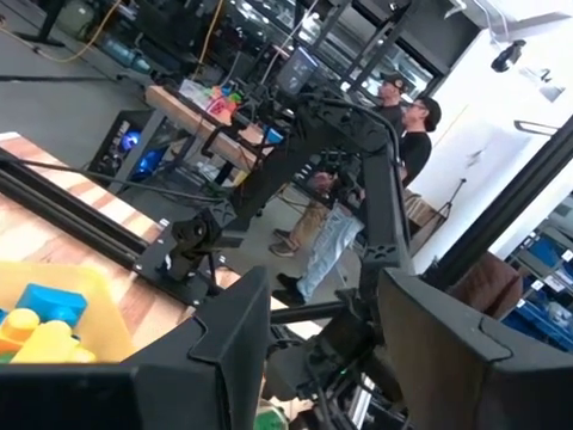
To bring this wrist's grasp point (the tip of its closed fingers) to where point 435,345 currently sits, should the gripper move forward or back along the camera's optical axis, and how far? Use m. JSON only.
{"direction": "back", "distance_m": 0.037}

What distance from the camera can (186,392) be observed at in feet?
0.14

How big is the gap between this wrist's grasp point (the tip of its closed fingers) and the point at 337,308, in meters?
0.56

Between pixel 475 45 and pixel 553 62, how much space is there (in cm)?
84.8

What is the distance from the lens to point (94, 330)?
44.9cm

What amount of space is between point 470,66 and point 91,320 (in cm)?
501.8

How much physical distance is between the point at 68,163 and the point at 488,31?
452.1 centimetres

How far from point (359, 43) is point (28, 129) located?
3316 mm

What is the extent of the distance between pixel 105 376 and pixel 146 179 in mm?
2651

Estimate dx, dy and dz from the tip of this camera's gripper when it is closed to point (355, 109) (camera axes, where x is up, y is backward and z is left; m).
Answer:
(0.156, -0.386, -0.076)

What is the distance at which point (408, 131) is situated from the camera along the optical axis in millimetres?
2629

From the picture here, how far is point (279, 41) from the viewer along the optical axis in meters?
4.24

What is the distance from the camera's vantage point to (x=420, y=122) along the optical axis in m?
2.61

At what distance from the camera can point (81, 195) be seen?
71.8 centimetres

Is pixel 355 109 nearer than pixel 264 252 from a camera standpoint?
Yes

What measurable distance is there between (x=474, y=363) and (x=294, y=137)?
0.51m

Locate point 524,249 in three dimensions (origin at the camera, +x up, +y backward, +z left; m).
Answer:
(-0.382, -4.258, -2.671)

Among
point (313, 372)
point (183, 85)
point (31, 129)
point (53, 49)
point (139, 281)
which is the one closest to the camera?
point (313, 372)

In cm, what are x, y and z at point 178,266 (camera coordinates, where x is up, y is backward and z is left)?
(-8.5, -63.6, 17.7)

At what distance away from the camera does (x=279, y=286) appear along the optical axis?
2.84 m

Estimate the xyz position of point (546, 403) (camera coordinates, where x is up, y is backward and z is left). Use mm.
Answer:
(-23, -45, -31)

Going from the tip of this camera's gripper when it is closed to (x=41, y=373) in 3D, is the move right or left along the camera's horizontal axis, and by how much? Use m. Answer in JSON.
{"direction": "left", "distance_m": 0.034}

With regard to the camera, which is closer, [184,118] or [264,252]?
[184,118]

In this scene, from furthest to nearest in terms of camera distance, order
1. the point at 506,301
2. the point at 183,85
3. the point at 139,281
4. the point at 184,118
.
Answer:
the point at 506,301, the point at 183,85, the point at 184,118, the point at 139,281

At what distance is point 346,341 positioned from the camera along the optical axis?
46.6 cm

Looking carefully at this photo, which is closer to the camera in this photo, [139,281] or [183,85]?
[139,281]

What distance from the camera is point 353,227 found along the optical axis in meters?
2.70
